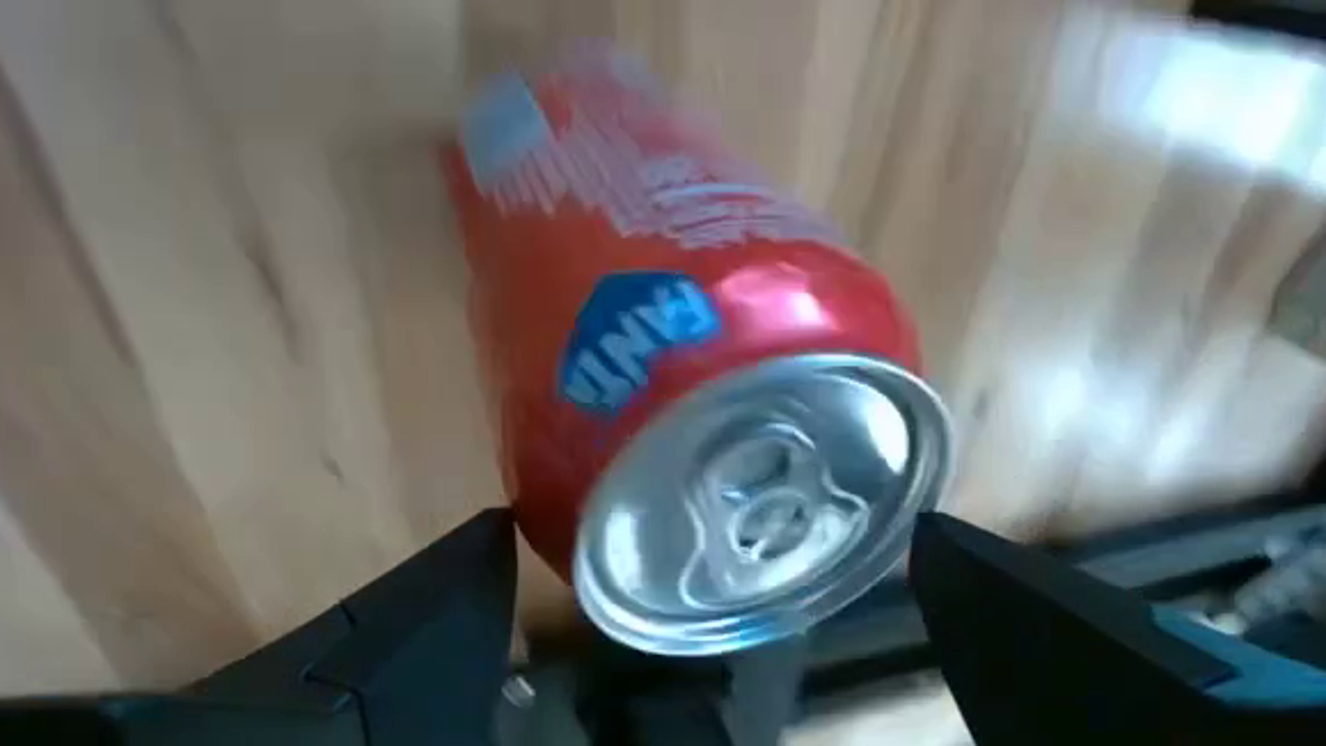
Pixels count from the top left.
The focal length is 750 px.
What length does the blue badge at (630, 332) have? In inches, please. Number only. 0.8
